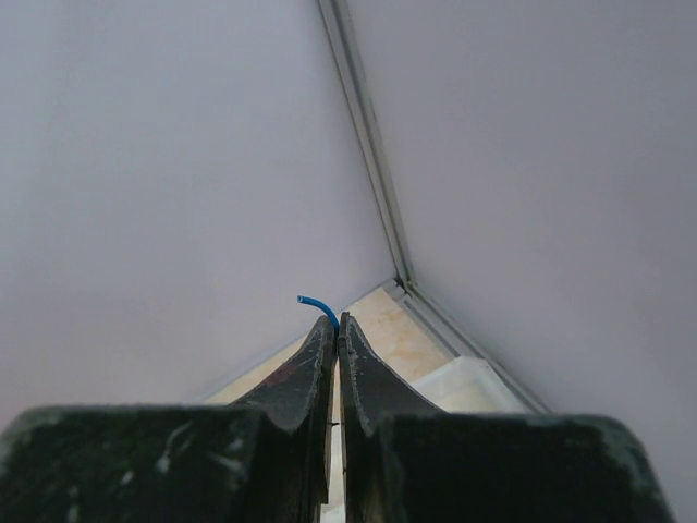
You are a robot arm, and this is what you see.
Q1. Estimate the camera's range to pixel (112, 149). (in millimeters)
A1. ~537 mm

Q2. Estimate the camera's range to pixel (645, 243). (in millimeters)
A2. ~357 mm

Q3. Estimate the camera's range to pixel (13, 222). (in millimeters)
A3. ~529 mm

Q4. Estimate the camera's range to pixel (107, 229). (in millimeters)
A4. ~590 mm

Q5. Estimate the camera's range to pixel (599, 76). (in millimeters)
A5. ~315 mm

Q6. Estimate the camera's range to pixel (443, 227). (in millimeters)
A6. ~672 mm

